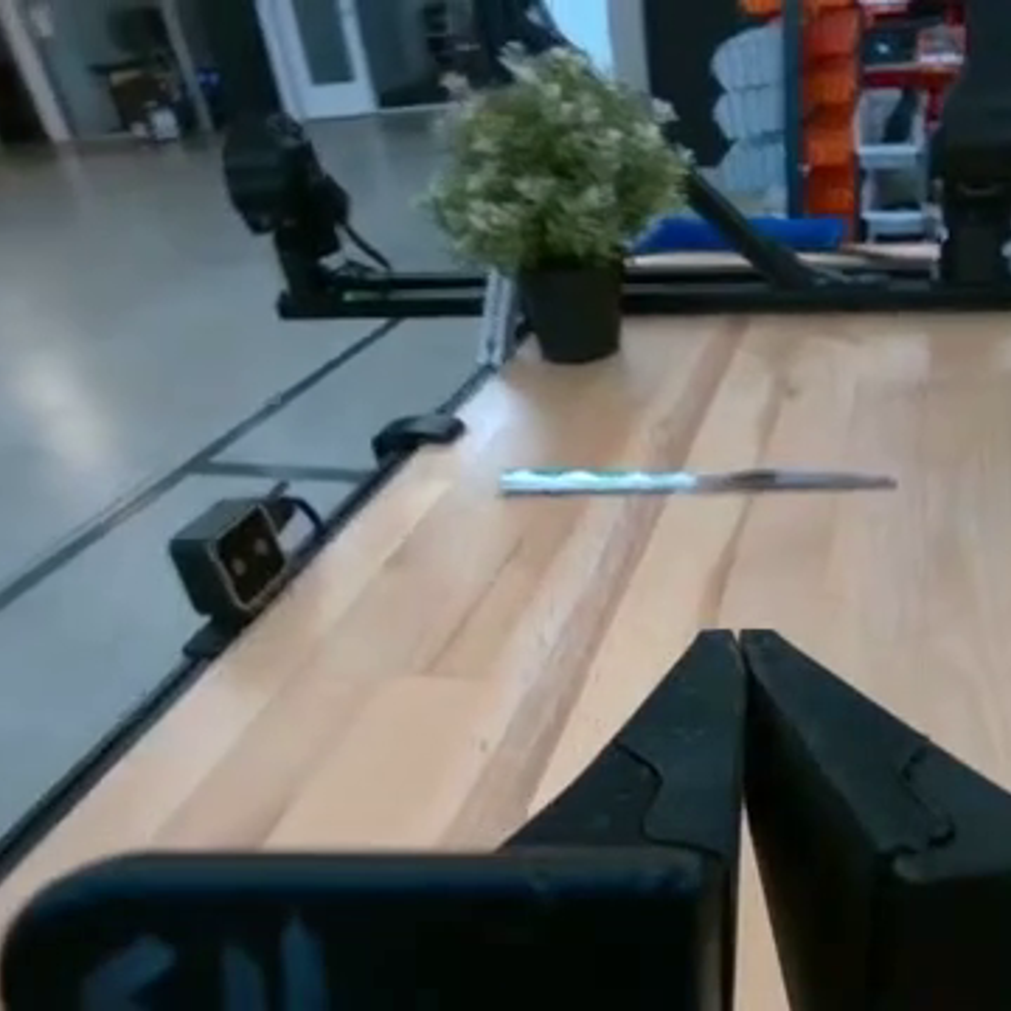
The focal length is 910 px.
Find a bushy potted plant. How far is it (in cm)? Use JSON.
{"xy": [563, 178], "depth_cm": 59.7}
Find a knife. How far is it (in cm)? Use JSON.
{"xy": [523, 481], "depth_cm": 54.1}
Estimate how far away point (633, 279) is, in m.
0.820
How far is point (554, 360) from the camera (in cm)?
71.3
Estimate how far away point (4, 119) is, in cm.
554.8
